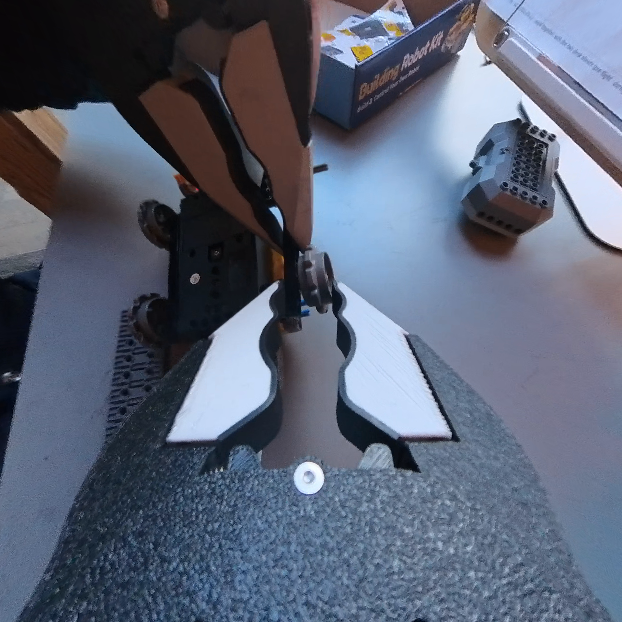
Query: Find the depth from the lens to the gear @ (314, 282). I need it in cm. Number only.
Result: 13.6
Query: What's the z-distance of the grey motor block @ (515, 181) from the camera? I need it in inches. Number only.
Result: 8.0
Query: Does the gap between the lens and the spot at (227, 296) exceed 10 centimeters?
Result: yes
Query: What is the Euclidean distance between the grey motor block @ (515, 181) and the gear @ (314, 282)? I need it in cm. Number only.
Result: 19.1
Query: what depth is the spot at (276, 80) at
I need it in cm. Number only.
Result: 10.1
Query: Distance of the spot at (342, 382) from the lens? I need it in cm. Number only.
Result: 7.7
